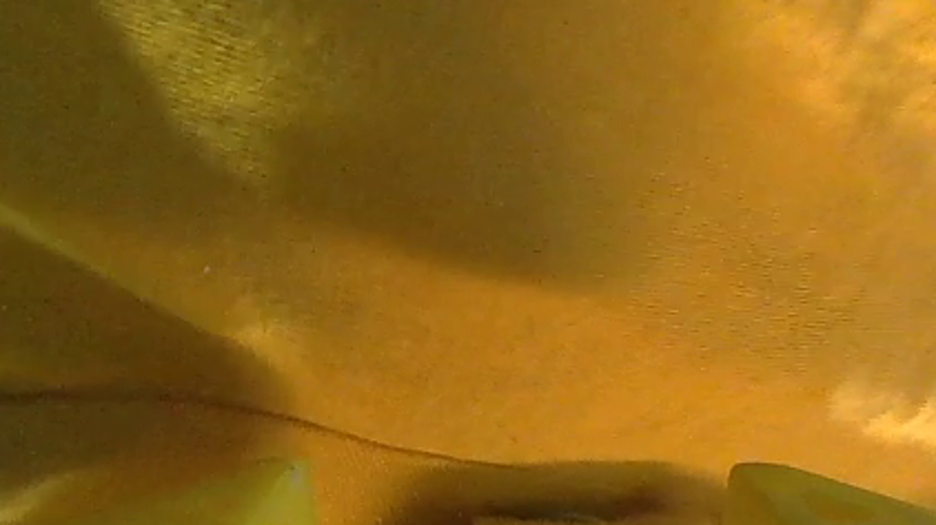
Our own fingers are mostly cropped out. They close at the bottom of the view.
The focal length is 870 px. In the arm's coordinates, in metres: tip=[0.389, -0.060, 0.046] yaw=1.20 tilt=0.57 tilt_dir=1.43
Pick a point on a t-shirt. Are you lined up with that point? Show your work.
T-shirt: pixel (464, 103)
Where the gripper would land: (419, 398)
Gap right in the picture ≈ 0.009 m
Gap up in the picture ≈ 0.038 m
Picture right, in the arm's axes = (cos(yaw), sin(yaw)) = (cos(1.20), sin(1.20)) = (0.362, 0.932)
Picture up, in the arm's axes = (-sin(yaw), cos(yaw)) = (-0.932, 0.362)
Move = gap right · picture right + gap up · picture up = 0.009 · (0.362, 0.932) + 0.038 · (-0.932, 0.362) = (-0.032, 0.022) m
Goal = tip + move = (0.389, -0.060) + (-0.032, 0.022) = (0.357, -0.038) m
Length of the move = √((-0.032)² + 0.022²) = 0.039 m
Lined up (within 0.02 m)? 0.039 ≥ 0.02, so no
